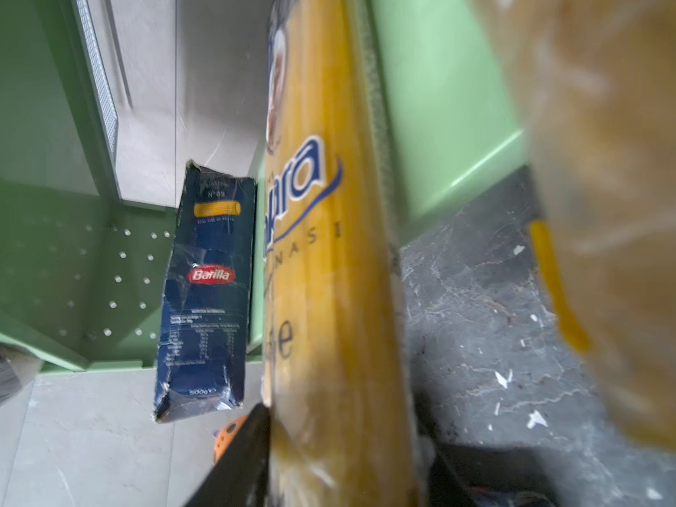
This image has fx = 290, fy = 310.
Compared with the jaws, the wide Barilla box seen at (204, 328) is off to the left.
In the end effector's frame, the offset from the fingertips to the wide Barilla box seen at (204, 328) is 3.8 inches left, 2.6 inches down and 4.6 inches forward.
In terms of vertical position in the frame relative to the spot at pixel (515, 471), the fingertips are further up.
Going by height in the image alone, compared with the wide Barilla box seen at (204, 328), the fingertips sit lower.
